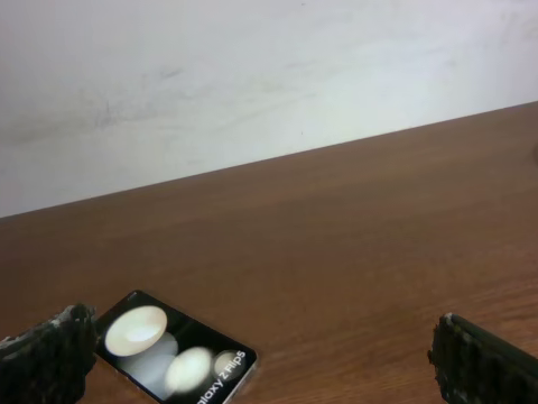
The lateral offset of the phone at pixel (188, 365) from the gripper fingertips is 6.4 centimetres to the left.
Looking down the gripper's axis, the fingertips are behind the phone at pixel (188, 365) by 13.0 centimetres.
